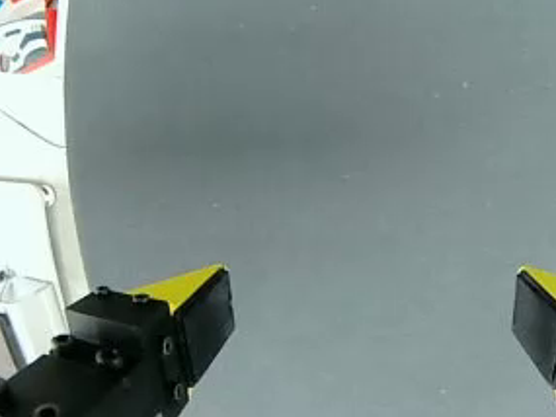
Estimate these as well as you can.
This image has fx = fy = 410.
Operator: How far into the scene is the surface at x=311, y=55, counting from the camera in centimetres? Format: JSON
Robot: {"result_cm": 30.5}
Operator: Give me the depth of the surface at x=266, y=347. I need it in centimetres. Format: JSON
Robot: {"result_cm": 36.9}
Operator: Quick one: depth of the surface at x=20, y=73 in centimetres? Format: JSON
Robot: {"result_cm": 112.6}
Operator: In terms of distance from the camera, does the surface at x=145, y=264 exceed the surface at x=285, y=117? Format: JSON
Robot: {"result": true}
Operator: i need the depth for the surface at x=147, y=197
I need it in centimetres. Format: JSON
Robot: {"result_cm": 36.4}
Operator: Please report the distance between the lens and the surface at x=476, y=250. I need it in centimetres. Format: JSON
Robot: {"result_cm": 30.7}
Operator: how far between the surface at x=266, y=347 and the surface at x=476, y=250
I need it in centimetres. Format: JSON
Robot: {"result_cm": 20.5}
